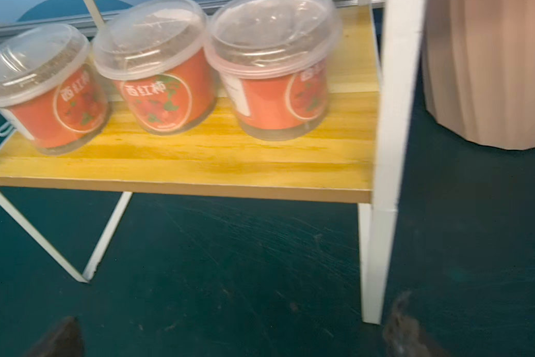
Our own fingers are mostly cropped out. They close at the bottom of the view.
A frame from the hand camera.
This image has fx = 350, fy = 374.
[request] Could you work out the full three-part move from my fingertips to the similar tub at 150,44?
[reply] 5.1 cm left, 4.3 cm up and 16.4 cm forward to reach the similar tub at 150,44.
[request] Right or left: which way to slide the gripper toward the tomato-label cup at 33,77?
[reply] Should be left.
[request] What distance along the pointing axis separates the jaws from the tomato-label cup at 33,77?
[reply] The tomato-label cup at 33,77 is 16.2 cm ahead.
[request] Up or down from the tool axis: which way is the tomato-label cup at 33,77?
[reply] In gripper coordinates, pointing straight at the tomato-label cup at 33,77 requires the gripper to move up.
